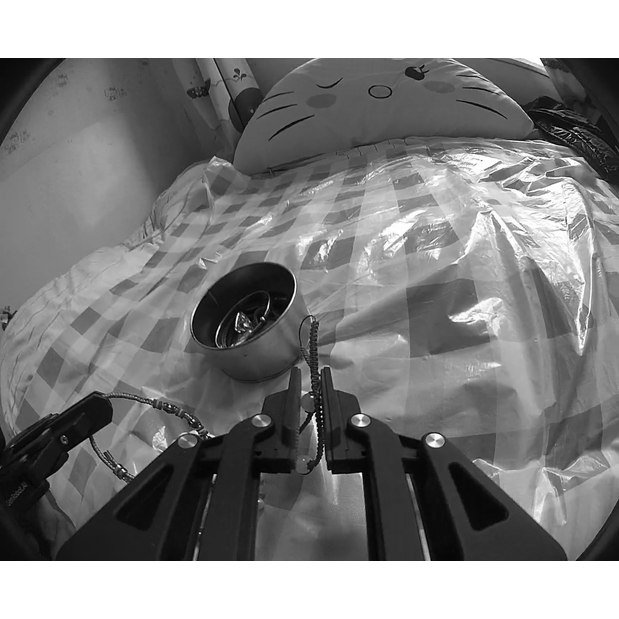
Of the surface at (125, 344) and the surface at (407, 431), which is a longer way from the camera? the surface at (125, 344)
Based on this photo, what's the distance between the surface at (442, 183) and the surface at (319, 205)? 8.7 inches
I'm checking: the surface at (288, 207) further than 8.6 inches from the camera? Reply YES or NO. YES
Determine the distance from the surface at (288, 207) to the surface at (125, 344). 15.9 inches
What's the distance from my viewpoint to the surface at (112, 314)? 11.9 inches
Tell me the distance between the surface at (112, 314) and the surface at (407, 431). 17.3 inches
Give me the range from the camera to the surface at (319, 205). 15.6 inches
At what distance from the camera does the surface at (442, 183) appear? 11.7 inches
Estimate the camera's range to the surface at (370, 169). 19.1 inches
